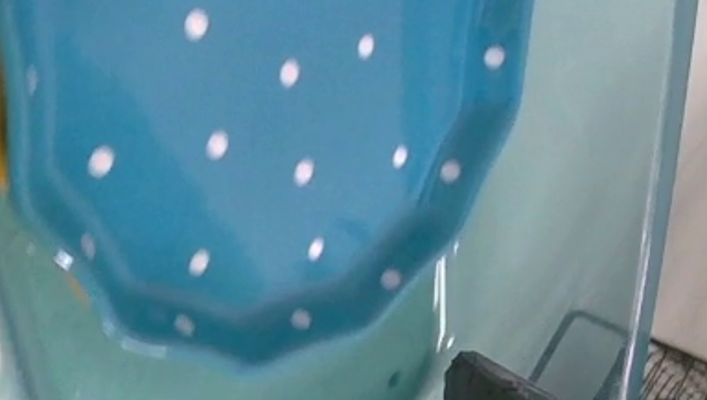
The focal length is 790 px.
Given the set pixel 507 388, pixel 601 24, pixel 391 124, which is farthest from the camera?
pixel 601 24

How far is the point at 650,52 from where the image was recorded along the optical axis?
442 millimetres

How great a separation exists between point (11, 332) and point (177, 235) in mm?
66

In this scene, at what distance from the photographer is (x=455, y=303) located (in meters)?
0.391

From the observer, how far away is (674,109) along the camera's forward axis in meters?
0.477

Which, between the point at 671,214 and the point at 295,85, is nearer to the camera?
the point at 295,85

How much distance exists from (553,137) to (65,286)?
0.827ft

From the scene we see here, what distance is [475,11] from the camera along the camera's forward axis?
0.982 ft

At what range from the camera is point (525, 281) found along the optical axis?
0.427 meters

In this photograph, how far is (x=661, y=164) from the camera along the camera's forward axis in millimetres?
486

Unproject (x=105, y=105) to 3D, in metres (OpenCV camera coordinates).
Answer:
(-0.066, -0.025, 0.206)

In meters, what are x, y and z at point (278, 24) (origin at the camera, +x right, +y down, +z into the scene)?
(-0.023, -0.052, 0.242)

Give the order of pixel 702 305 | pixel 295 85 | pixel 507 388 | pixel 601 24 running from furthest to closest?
1. pixel 702 305
2. pixel 601 24
3. pixel 295 85
4. pixel 507 388

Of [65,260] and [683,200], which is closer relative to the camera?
[65,260]

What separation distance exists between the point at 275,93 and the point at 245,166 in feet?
0.079

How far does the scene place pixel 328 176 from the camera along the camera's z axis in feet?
0.892

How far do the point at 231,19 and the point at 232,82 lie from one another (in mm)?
18

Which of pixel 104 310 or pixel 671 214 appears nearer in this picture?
pixel 104 310

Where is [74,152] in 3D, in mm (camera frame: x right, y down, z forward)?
(-74, -13, 202)

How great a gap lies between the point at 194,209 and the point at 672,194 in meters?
0.356

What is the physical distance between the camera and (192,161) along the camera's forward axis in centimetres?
23.1

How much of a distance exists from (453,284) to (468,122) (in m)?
0.102

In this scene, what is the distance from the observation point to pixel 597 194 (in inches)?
17.65
